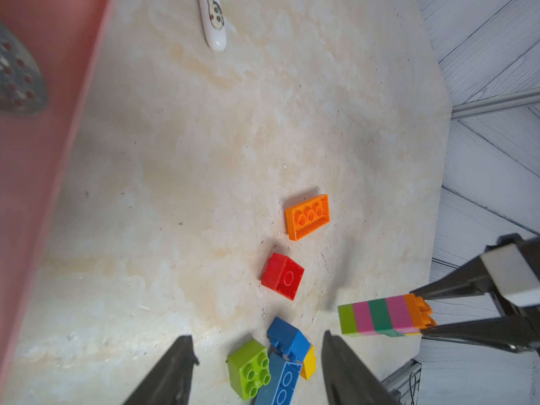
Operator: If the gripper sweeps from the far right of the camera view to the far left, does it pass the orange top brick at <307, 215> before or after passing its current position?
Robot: Before.
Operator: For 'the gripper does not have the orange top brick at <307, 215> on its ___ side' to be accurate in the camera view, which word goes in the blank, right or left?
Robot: Left.
